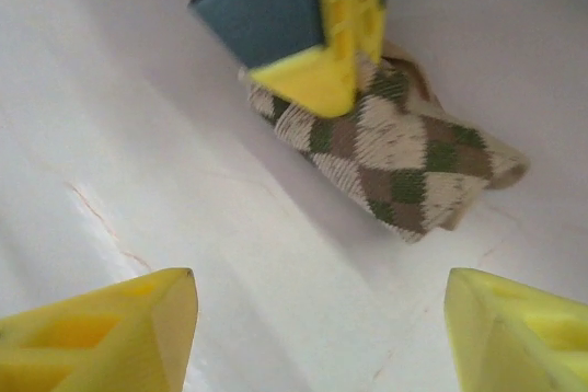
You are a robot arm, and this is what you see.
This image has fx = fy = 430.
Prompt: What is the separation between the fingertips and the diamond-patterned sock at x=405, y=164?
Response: 3.1 in.

